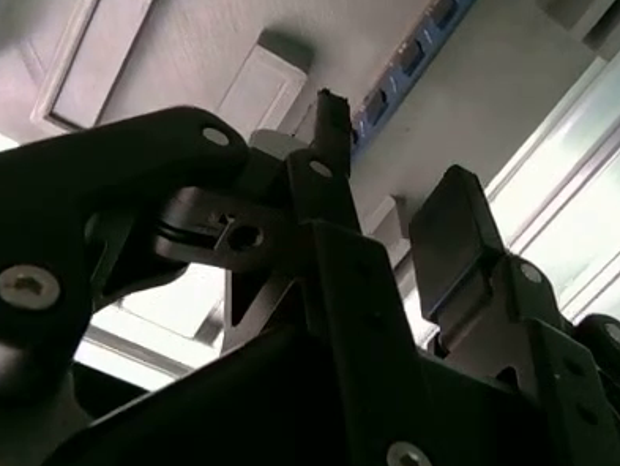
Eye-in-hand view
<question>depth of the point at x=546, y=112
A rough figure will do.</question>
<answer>Relative to the camera, the point at x=546, y=112 sits at a depth of 19 centimetres.</answer>
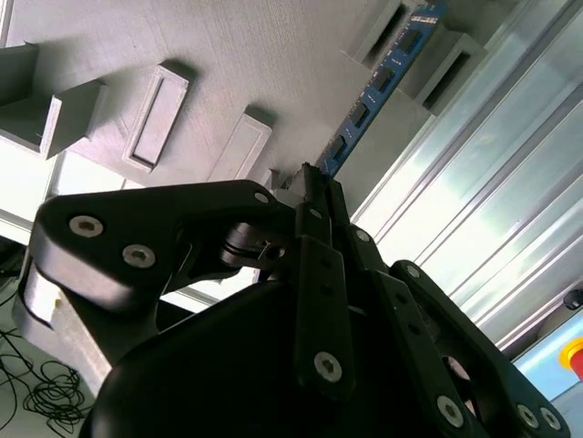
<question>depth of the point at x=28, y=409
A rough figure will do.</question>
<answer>Relative to the camera, the point at x=28, y=409 sits at a depth of 153 centimetres.</answer>
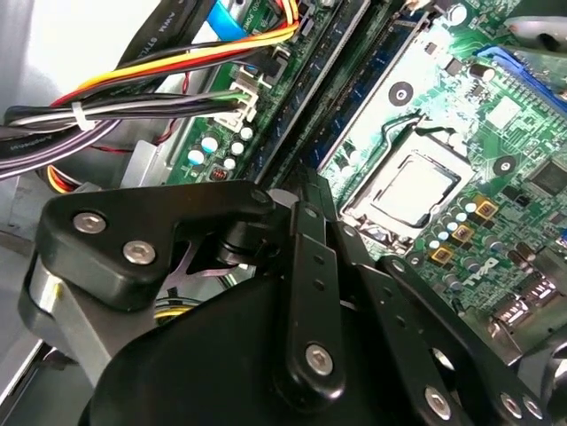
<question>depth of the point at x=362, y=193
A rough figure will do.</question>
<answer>Relative to the camera, the point at x=362, y=193 sits at a depth of 19 centimetres.</answer>
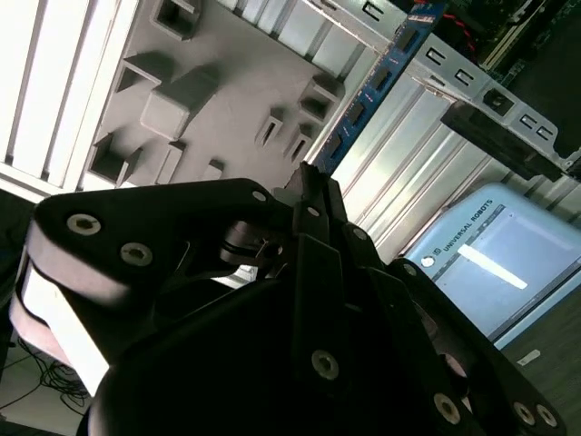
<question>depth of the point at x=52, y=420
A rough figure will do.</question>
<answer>Relative to the camera, the point at x=52, y=420 sits at a depth of 183 centimetres.</answer>
